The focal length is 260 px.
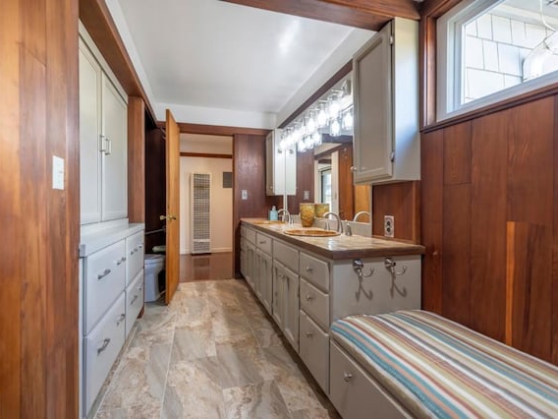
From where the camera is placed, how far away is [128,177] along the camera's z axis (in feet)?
8.03

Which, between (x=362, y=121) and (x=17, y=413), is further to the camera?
(x=362, y=121)

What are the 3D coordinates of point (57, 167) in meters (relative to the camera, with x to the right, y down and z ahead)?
(-0.72, -0.14, 0.83)

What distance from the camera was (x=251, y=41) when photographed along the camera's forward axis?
209 cm

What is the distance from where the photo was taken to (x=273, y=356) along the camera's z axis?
182cm

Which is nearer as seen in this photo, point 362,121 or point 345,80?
point 362,121

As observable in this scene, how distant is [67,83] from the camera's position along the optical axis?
896mm

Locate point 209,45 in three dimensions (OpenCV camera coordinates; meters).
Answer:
(-0.57, -1.34, 2.13)

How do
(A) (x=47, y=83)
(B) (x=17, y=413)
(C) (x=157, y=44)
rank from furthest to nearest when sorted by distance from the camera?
(C) (x=157, y=44) > (A) (x=47, y=83) > (B) (x=17, y=413)

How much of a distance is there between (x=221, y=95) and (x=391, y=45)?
7.07ft

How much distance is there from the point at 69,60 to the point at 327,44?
73.6 inches

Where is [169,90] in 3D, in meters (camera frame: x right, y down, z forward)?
(-1.28, -1.37, 3.00)

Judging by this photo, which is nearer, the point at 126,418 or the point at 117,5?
the point at 126,418

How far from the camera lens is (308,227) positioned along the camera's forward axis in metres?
2.61

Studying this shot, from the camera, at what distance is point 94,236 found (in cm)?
137

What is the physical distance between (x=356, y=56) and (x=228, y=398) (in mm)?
2193

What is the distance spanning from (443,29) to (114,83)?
2268 millimetres

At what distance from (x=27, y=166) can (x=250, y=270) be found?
2559 mm

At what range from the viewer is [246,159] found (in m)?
3.69

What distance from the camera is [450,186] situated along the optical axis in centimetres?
137

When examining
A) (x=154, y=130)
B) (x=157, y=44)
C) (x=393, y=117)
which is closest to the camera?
(x=393, y=117)

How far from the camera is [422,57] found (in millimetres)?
1502

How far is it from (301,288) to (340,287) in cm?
38
